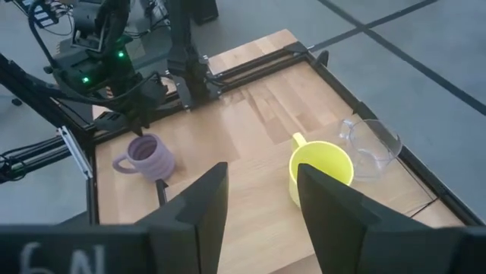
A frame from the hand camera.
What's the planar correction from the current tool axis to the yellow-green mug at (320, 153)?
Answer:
11.3cm right / 10.6cm down
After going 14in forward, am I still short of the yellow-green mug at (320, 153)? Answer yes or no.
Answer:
No
